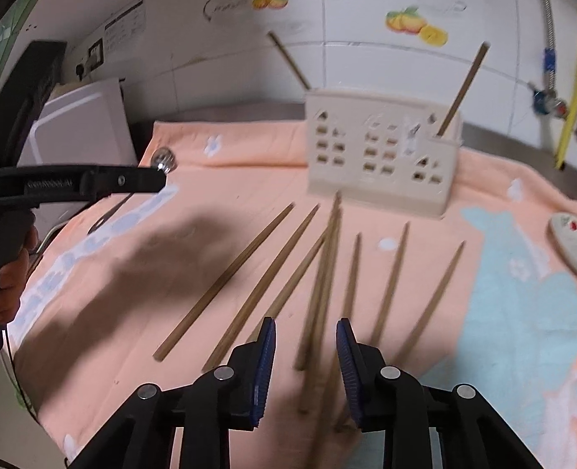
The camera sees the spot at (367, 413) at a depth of 0.058 meters.
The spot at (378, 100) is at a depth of 0.241 meters.
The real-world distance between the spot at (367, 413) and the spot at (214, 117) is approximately 0.516 meters.
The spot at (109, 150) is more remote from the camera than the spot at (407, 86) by 0.107 meters.
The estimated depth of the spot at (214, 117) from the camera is 0.456 meters.
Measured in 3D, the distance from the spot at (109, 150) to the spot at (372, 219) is 0.539 meters.
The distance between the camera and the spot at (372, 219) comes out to 0.297 meters.
